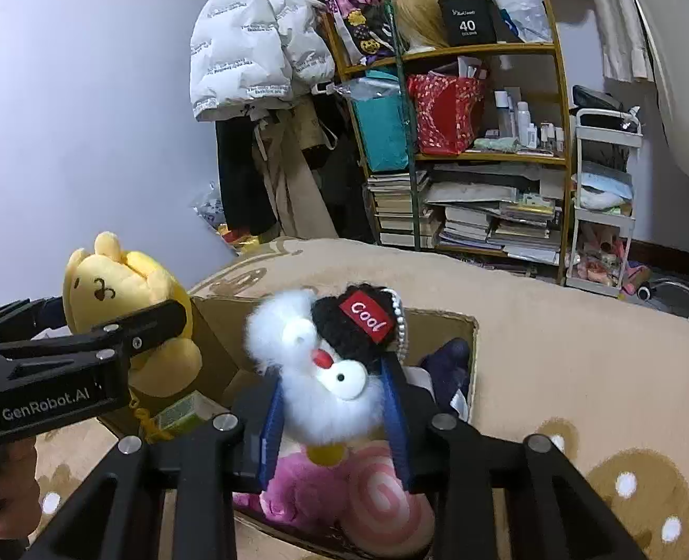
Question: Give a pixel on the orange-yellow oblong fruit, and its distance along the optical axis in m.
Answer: I can't spot any orange-yellow oblong fruit.

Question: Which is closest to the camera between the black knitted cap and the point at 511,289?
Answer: the black knitted cap

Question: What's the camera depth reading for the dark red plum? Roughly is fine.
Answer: I can't find the dark red plum in this picture.

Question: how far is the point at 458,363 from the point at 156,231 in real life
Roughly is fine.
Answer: 1.26m

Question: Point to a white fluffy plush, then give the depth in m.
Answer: 329,380, 0.10m

